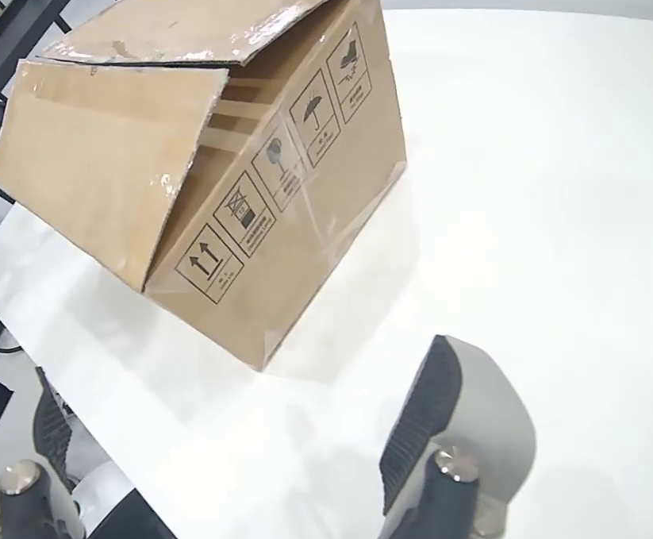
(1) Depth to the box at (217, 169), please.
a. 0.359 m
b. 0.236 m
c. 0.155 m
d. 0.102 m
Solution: b
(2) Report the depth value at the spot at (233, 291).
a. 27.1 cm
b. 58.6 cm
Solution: a
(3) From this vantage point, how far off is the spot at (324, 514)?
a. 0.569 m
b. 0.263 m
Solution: b
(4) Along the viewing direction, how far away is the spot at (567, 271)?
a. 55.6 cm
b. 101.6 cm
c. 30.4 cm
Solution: c
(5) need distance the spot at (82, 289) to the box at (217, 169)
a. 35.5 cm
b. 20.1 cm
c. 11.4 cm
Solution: a
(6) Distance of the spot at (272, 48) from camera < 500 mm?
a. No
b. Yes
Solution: b
